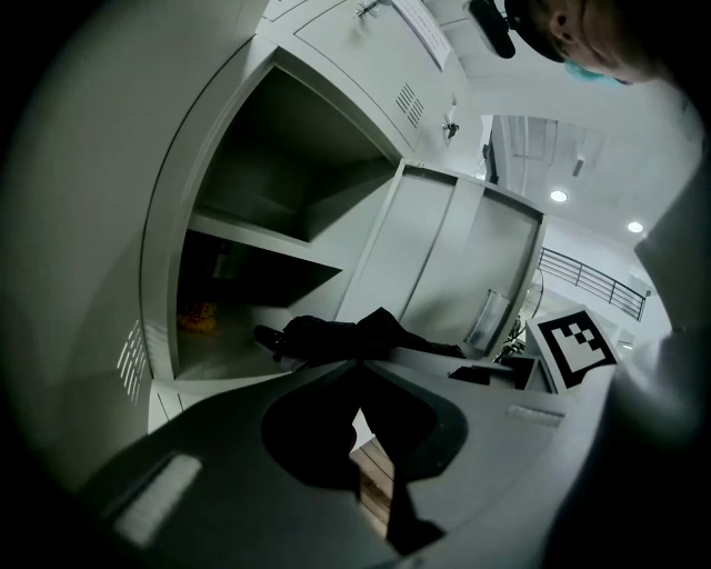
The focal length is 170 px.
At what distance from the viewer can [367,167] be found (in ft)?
1.061

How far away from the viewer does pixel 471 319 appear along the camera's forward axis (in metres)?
0.215

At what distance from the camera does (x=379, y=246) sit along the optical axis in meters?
0.270

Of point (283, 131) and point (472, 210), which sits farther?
point (283, 131)

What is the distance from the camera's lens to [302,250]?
256 millimetres

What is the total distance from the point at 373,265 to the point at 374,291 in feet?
0.144

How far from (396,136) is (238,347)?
0.442 m

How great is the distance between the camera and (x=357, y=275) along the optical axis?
277 millimetres

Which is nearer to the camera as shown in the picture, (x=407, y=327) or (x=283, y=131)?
(x=407, y=327)

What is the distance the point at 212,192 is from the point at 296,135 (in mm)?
277

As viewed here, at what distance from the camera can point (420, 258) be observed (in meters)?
0.240

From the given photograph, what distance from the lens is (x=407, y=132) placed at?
8.63 inches

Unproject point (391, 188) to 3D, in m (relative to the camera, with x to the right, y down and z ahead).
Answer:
(0.055, -0.150, 0.247)

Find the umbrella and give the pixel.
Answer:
(334, 335)

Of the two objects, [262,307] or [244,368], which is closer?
[244,368]

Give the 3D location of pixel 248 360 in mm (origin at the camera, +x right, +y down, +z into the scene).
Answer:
(-183, 134, 238)

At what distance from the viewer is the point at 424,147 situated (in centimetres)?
25.7

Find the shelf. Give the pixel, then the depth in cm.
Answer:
(258, 236), 20.4 cm

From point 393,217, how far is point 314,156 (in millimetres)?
315
